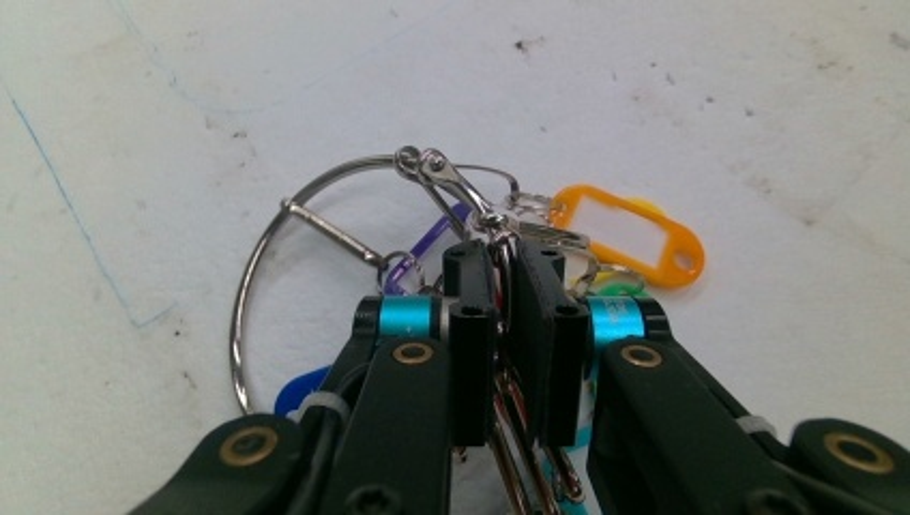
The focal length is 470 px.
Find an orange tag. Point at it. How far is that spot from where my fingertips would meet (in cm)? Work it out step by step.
Where the fingertips would meet: at (494, 288), depth ≈ 11.4 cm
Orange tag: at (662, 239), depth ≈ 14.6 cm
Ahead = object depth - fingertip depth = 14.6 - 11.4 = 3.2 cm
Right of the fingertips ≈ 5.6 cm
Down from the fingertips ≈ -1.3 cm
Distance = √(ahead² + right² + down²) = √(3.2² + 5.6² + (-1.3)²) = 6.6 cm
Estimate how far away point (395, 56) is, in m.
0.189
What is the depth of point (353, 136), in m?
0.172
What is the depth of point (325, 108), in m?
0.179
